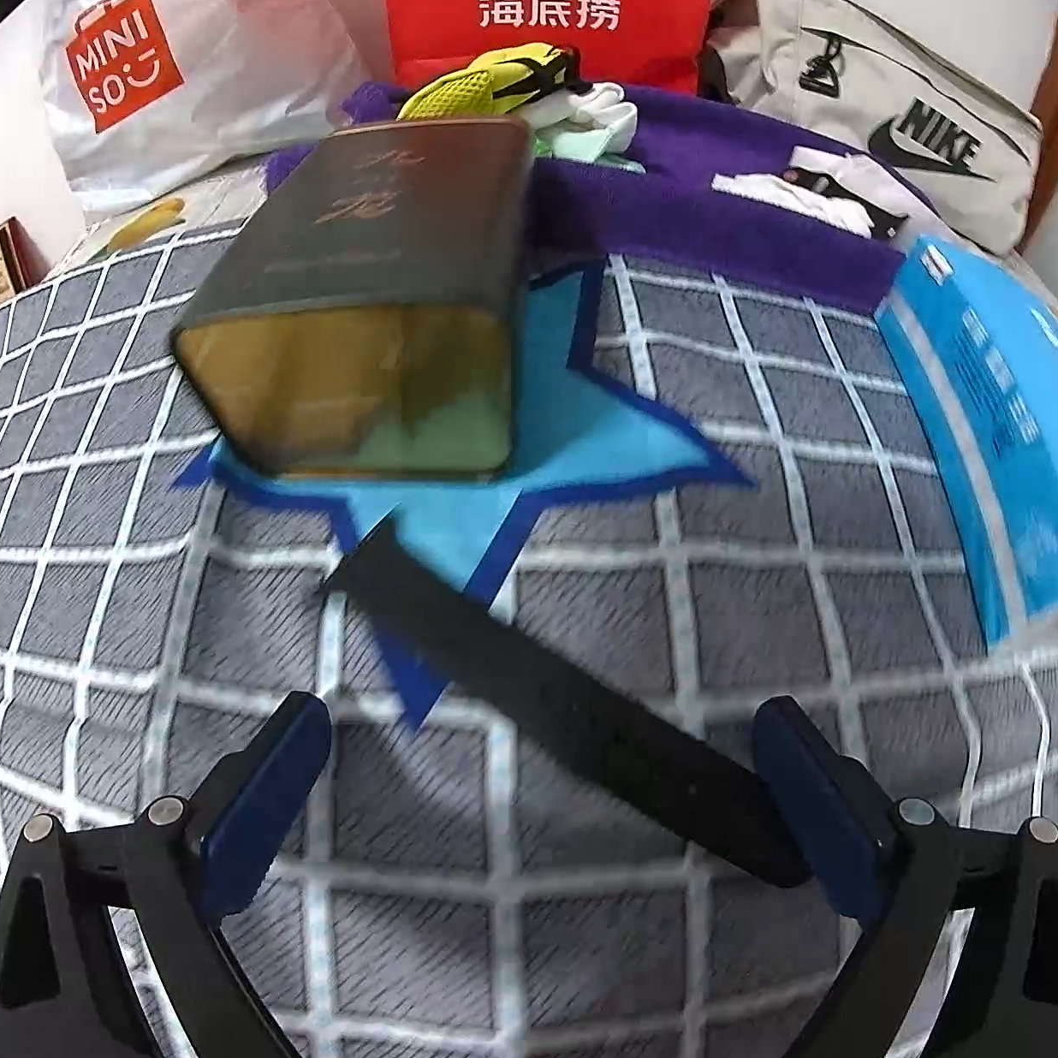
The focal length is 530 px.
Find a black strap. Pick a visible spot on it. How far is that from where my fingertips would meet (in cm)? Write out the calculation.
Where the fingertips would meet: pixel (542, 690), depth ≈ 13.1 cm
Black strap: pixel (597, 733), depth ≈ 10.8 cm
Ahead = object depth − fingertip depth = 10.8 − 13.1 = -2.3 cm
Right of the fingertips ≈ 1.2 cm
Down from the fingertips ≈ 0.4 cm
Straight-line distance = √(ahead² + right² + down²) = √((-2.3)² + 1.2² + 0.4²) = 2.6 cm
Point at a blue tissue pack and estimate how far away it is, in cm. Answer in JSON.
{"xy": [977, 377], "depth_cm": 12.4}
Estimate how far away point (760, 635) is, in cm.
12.0
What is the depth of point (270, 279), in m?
0.088
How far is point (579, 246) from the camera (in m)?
0.183
